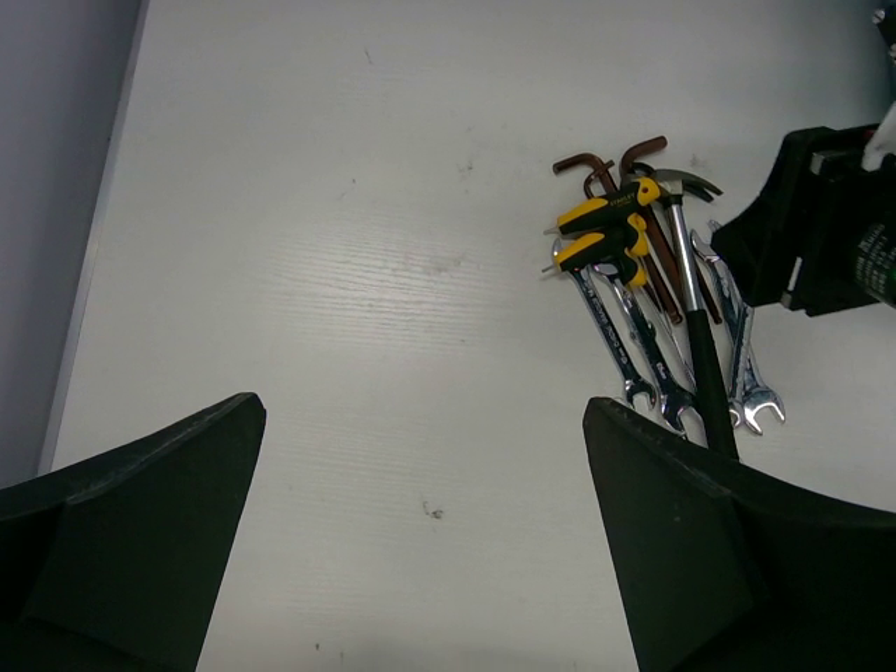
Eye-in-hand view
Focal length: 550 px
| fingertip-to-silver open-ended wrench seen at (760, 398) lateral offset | Right by 249 millimetres |
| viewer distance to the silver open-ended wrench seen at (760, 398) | 415 millimetres |
